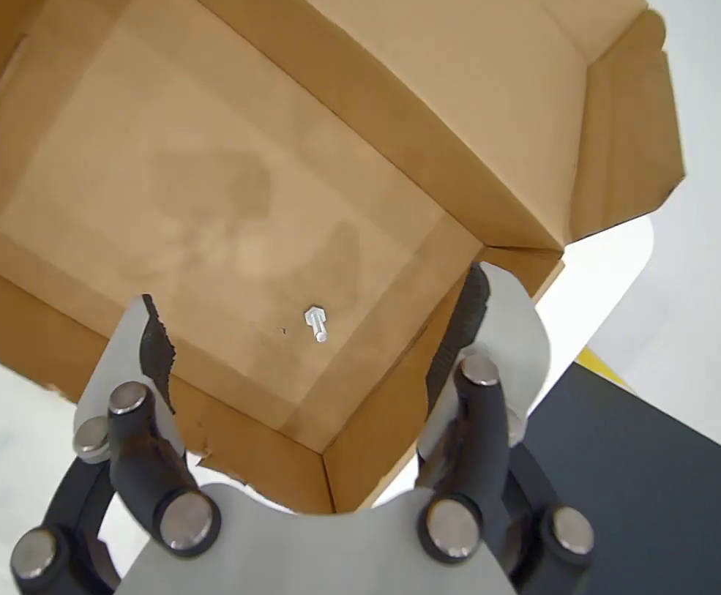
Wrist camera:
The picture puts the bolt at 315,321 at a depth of 23.9 cm.
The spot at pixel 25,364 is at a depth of 15.2 cm.
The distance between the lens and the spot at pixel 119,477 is 6.3 cm.
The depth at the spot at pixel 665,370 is 144.8 cm.
